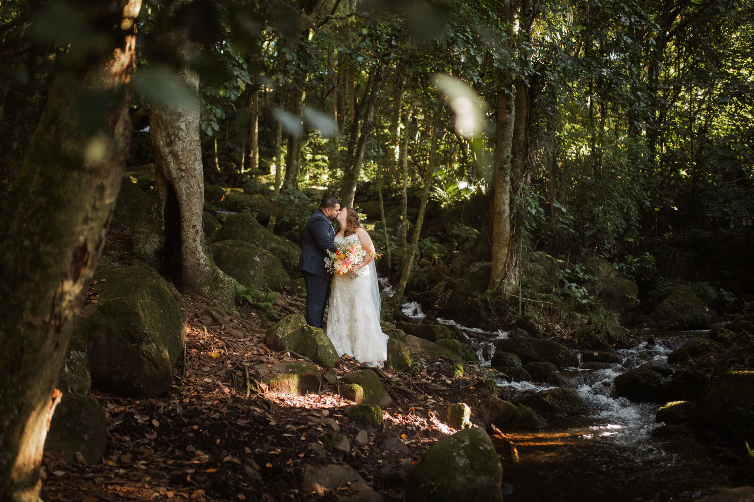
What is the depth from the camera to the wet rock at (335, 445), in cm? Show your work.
Edges: (323, 445), (350, 445)
Physical size parallel to the image plane: about 25.7 cm
Apparent size = 350 - 323 = 27 px
Focal length: about 500 px
Depth = focal length * physical size / apparent size = 500 * 25.7 / 27 = 475.9 cm
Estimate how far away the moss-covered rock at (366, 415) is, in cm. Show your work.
Edges: (344, 412), (382, 414)
Physical size parallel to the image plane: about 40.3 cm
Apparent size = sqrt((382 - 344)^2 + (414 - 412)^2) = 38 px
Depth = focal length * physical size / apparent size = 500 * 40.3 / 38 = 530.3 cm
